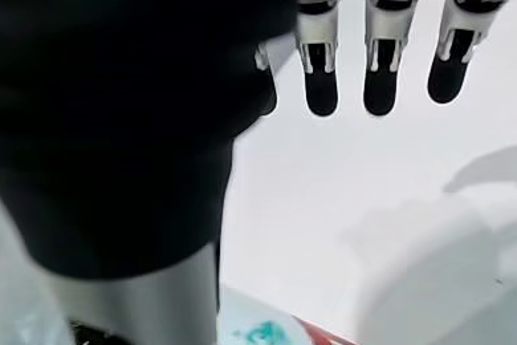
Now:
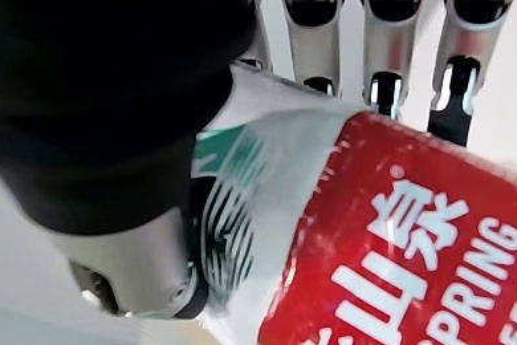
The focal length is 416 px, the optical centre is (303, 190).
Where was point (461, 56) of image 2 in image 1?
on the gripper
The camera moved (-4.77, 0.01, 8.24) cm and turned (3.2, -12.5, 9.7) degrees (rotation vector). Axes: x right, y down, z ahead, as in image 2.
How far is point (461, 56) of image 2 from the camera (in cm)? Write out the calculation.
Same point in image 1: it moves with the camera, so can't triangulate
Depth ≈ 12.4 cm
